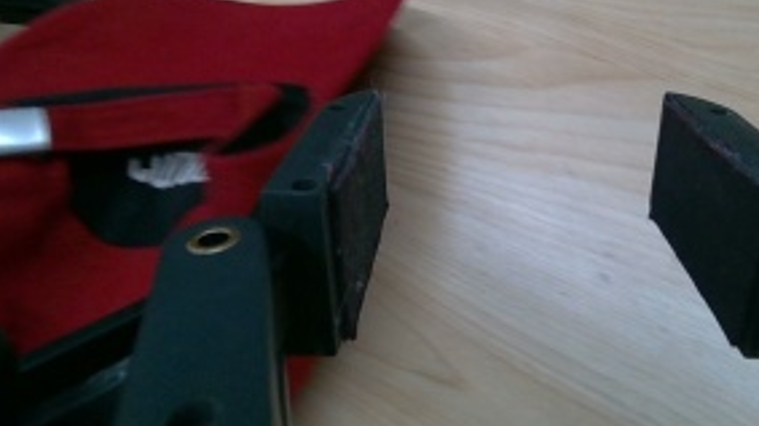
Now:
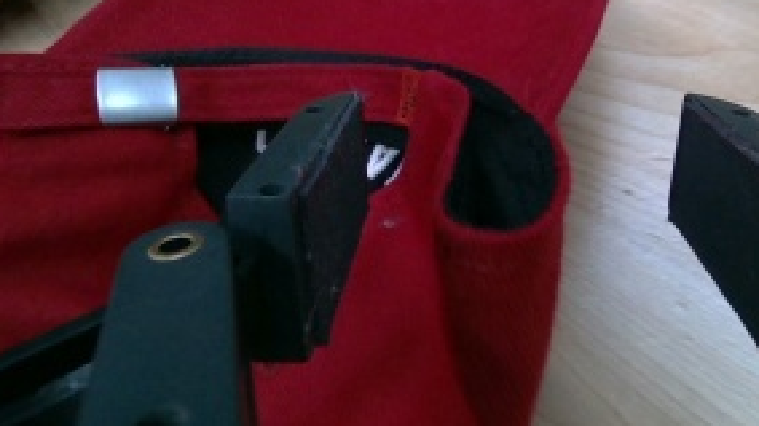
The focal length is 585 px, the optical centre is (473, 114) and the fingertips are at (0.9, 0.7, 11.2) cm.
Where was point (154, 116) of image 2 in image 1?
[27, 148]
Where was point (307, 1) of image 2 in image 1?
[176, 47]
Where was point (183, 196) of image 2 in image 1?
[58, 218]
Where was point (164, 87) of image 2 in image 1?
[33, 123]
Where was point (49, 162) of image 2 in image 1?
out of view
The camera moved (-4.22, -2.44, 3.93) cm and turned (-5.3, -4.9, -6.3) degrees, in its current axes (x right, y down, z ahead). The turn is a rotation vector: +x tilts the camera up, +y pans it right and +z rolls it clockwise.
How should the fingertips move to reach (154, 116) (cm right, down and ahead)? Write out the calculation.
Same point in image 1: (27, 148)
Lens distortion: small
Without the rotation = (27, 148) rotated by (5.3, 4.9, 6.3) degrees = (102, 50)
Disparity in y = 50 - 116 = -66 px
Pixels from centre = 50 - 114 = -64 px
Depth = (focal length * move down - pixels from centre * move ahead) / disparity = (585 * (-2.44) - (-64) * 3.93) / (-66) = (-1427.4 - (-251.52)) / (-66) = -1175.88 / (-66) = 17.8 cm
Right of the camera = (x - centre x) * depth / focal length = (154 - 473) * 17.8 / 585 = -9.7 cm
Down from the camera = (y - centre y) * depth / focal length = (116 - 114) * 17.8 / 585 = 0.1 cm
From the fingertips = (right, down, depth) - fingertips = (-9.7, 0.1, 17.8) - (0.9, 0.7, 11.2) = (-10.6, -0.6, 6.6) cm
Would the fingertips close on that exact spot? no
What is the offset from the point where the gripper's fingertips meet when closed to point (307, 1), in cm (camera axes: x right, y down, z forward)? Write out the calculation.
Same point in image 1: (176, 47)
Lens distortion: small
Without the rotation = (176, 47) rotated by (5.3, 4.9, 6.3) degrees = (244, -34)
Disparity in x = 244 - 307 = -63 px
Pixels from centre = 244 - 473 = -229 px
Depth = (focal length * move right - pixels from centre * move ahead) / disparity = (585 * (-4.22) - (-229) * 3.93) / (-63) = (-2468.7 - (-899.97)) / (-63) = -1568.73 / (-63) = 24.9 cm
Right of the camera = (x - centre x) * depth / focal length = (307 - 473) * 24.9 / 585 = -7.1 cm
Down from the camera = (y - centre y) * depth / focal length = (1 - 114) * 24.9 / 585 = -4.8 cm
From the fingertips = (right, down, depth) - fingertips = (-7.1, -4.8, 24.9) - (0.9, 0.7, 11.2) = (-8.0, -5.5, 13.7) cm
Would the fingertips close on that exact spot? no
